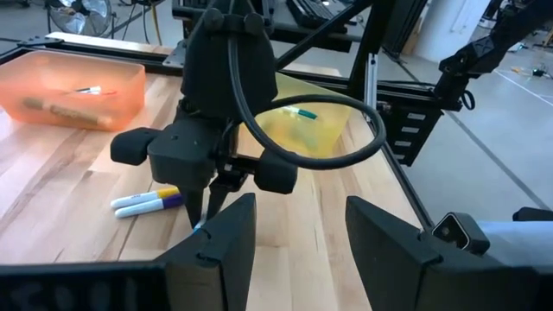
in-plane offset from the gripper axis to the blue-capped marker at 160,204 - Left 15.1 centimeters, then down 10.8 centimeters
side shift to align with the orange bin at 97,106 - Left 28.2 centimeters
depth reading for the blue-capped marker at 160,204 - 33.0 centimeters
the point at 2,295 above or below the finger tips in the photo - Below
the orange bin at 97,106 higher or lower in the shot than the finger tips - Higher
